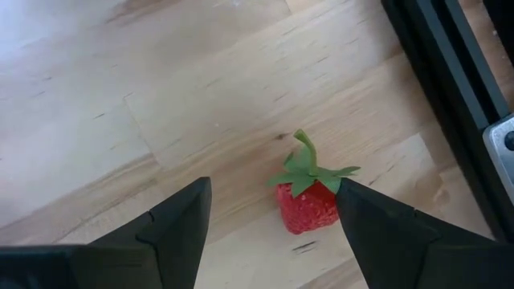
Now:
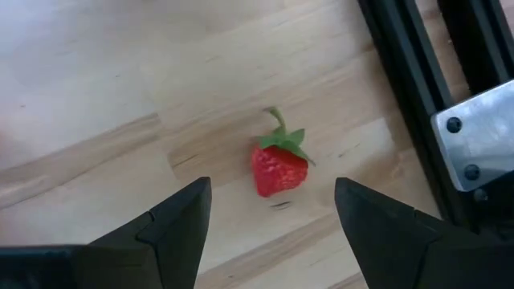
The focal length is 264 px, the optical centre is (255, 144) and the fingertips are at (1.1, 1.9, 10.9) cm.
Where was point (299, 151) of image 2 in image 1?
[330, 182]
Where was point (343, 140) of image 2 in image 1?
[373, 165]
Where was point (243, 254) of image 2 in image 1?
out of view
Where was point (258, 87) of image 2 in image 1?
[267, 111]
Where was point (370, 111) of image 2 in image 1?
[403, 127]
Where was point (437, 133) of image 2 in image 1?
[491, 150]
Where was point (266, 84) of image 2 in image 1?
[276, 107]
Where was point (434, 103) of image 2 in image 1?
[485, 115]
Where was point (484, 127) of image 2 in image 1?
out of view
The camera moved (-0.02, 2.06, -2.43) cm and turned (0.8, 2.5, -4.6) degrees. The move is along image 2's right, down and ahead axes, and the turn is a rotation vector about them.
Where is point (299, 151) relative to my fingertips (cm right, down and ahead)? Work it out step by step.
Match in image 1: (330, 182)
Lens distortion: small
Corrected for the turn = (330, 182) rotated by (-0.8, -2.5, 4.6) degrees = (314, 191)
Disparity in y = 191 - 151 = 40 px
Pixels from centre = 191 - 144 = 47 px
Depth = (focal length × move down - pixels from centre × move ahead) / disparity = (264 × 2.06 - 47 × (-2.43)) / 40 = (543.84 - (-114.21)) / 40 = 658.05 / 40 = 16.5 cm
Right of the camera = (x - centre x) × depth / focal length = (299 - 255) × 16.5 / 264 = 2.8 cm
Down from the camera = (y - centre y) × depth / focal length = (151 - 144) × 16.5 / 264 = 0.4 cm
From the fingertips = (right, down, depth) - fingertips = (2.8, 0.4, 16.5) - (1.1, 1.9, 10.9) = (1.7, -1.5, 5.6) cm
Is that point where the fingertips would close? no
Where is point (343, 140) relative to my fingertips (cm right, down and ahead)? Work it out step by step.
Match in image 1: (373, 165)
Lens distortion: small
Corrected for the turn = (373, 165) rotated by (-0.8, -2.5, 4.6) degrees = (357, 177)
Disparity in y = 177 - 140 = 37 px
Pixels from centre = 177 - 144 = 33 px
Depth = (focal length × move down - pixels from centre × move ahead) / disparity = (264 × 2.06 - 33 × (-2.43)) / 37 = (543.84 - (-80.19)) / 37 = 624.03 / 37 = 16.9 cm
Right of the camera = (x - centre x) × depth / focal length = (343 - 255) × 16.9 / 264 = 5.6 cm
Down from the camera = (y - centre y) × depth / focal length = (140 - 144) × 16.9 / 264 = -0.3 cm
From the fingertips = (right, down, depth) - fingertips = (5.6, -0.3, 16.9) - (1.1, 1.9, 10.9) = (4.5, -2.2, 6.0) cm
Is that point where the fingertips would close? no
